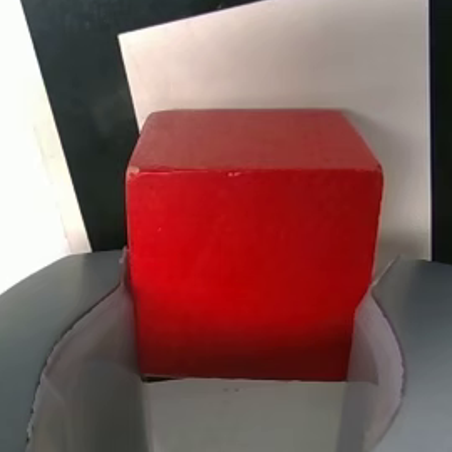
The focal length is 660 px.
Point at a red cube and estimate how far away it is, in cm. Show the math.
Pixel: (250, 203)
Endpoints: (129, 245), (374, 245)
Span in the image = 374 - 129 = 245 px
Physical span ≈ 3.8 cm
Depth = focal length × physical span / span in the image = 660 × 3.8 / 245 = 10.2 cm
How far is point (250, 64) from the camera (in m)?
0.136
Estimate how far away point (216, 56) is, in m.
0.136
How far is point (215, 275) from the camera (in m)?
0.107
